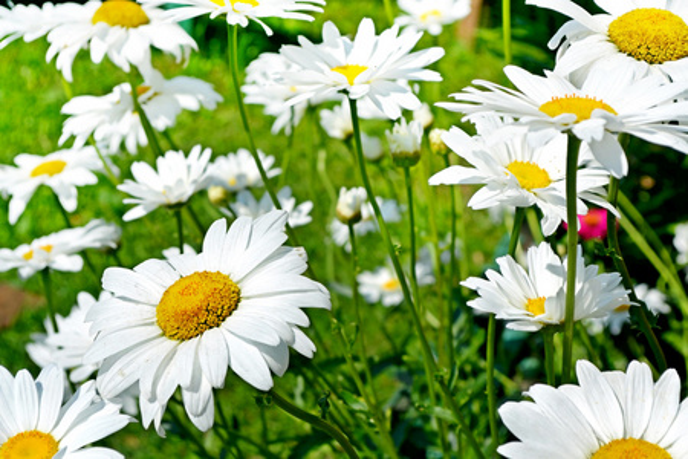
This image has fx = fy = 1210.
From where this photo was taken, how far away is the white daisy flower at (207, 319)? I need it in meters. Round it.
Close to 0.39 m.
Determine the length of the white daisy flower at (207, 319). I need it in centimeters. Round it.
It's about 7 cm long.
